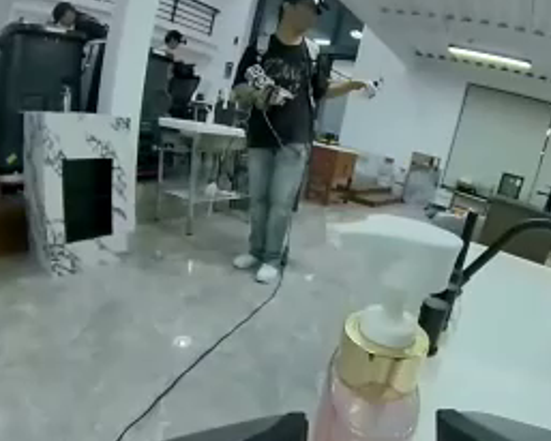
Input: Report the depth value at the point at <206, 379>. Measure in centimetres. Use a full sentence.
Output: The point at <206, 379> appears at a camera distance of 110.0 centimetres.
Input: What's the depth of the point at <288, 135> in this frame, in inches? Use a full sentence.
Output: The distance between the lens and the point at <288, 135> is 69.4 inches.
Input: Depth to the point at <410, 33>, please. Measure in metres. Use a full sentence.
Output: In camera coordinates, the point at <410, 33> has a depth of 4.194 metres.
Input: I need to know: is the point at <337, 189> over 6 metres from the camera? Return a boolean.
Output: False
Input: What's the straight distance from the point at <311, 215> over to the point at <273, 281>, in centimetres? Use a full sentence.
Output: A straight line from the point at <311, 215> to the point at <273, 281> would be 176.5 centimetres long.
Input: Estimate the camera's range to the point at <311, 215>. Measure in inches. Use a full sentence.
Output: From where the picture was taken, the point at <311, 215> is about 140.9 inches away.
